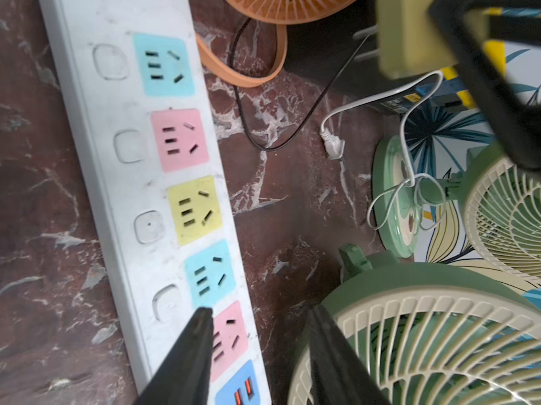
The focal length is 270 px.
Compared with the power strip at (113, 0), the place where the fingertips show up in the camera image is lower.
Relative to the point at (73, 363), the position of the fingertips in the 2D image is higher.
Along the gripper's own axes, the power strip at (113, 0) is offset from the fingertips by 3.1 in left, 3.9 in up and 4.0 in forward.
